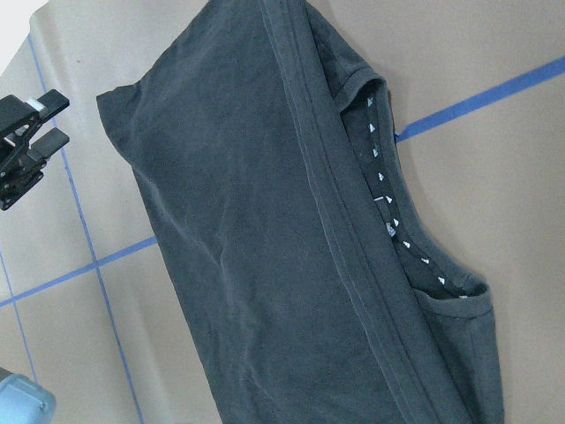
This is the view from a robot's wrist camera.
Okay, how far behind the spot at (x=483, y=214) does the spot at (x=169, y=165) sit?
18.7 centimetres
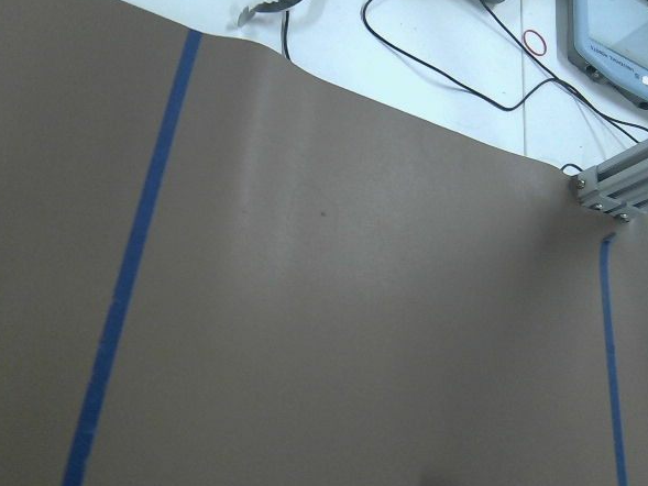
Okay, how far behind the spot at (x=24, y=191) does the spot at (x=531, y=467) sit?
7.1 centimetres
